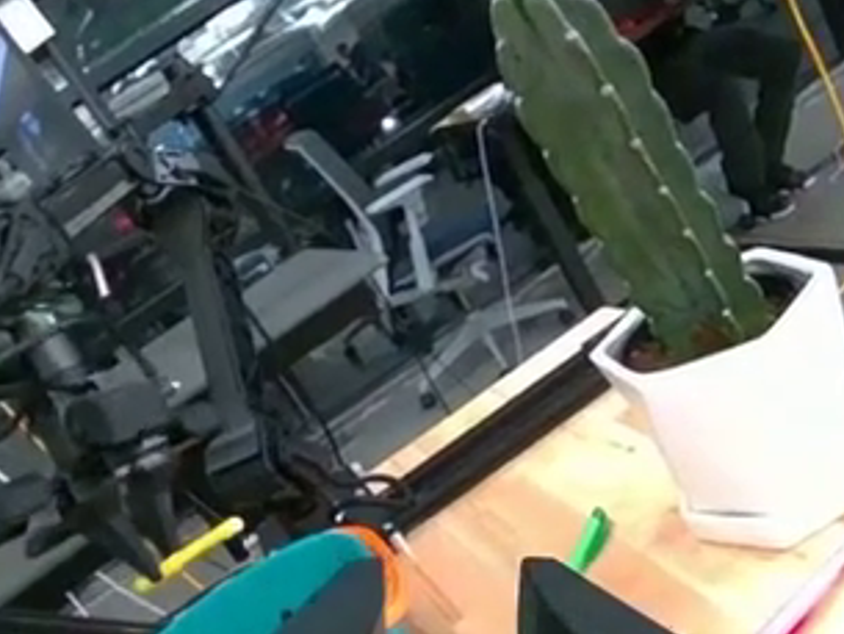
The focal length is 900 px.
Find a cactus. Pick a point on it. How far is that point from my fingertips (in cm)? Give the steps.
Where the fingertips would meet: pixel (463, 592), depth: about 10.9 cm
Cactus: pixel (596, 120), depth: about 46.9 cm
Forward = object depth - fingertip depth = 46.9 - 10.9 = 36.0 cm
Right of the fingertips: about 10.4 cm
Down from the fingertips: about -18.5 cm
Distance = sqrt(forward^2 + right^2 + down^2) = sqrt(36.0^2 + 10.4^2 + (-18.5)^2) = 41.8 cm
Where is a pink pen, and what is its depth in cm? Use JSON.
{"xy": [781, 629], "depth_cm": 48.3}
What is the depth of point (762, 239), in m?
3.097
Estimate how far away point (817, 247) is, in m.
2.821
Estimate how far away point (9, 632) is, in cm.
76.8
